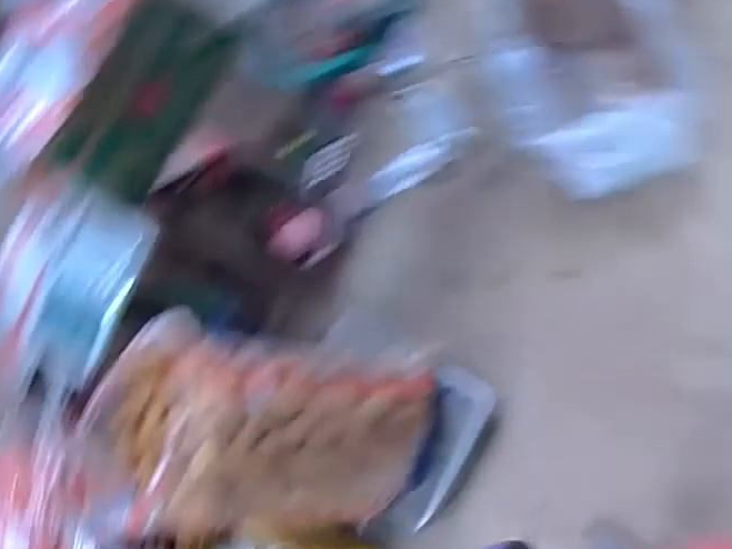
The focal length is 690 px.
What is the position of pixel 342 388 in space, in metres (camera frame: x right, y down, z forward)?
(-0.036, 0.166, 1.006)

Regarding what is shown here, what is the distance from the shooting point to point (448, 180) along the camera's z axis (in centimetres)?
152.1

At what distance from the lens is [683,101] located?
3.683 feet

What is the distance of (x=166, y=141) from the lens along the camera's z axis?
1.230m

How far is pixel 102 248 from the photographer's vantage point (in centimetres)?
112.7

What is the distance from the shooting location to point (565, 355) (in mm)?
1286

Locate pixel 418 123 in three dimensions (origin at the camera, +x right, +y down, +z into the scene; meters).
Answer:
(0.108, -0.351, 1.567)

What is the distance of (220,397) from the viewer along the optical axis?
0.834 m

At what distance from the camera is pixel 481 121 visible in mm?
1422

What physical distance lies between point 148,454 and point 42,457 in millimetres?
366

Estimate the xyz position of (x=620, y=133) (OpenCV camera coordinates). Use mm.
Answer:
(459, -275, 1200)

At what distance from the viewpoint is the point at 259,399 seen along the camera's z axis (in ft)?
2.889

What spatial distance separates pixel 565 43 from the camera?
3.949 feet
